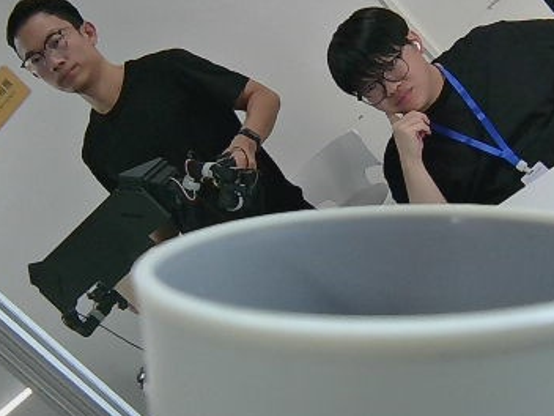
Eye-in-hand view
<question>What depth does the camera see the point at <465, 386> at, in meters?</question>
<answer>0.087m.</answer>
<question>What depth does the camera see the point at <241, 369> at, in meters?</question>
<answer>0.093m.</answer>
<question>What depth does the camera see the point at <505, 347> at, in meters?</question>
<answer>0.087m.</answer>
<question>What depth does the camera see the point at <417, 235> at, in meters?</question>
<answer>0.147m.</answer>
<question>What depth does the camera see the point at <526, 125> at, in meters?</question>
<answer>1.434m.</answer>
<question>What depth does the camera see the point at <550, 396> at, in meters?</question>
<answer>0.089m.</answer>
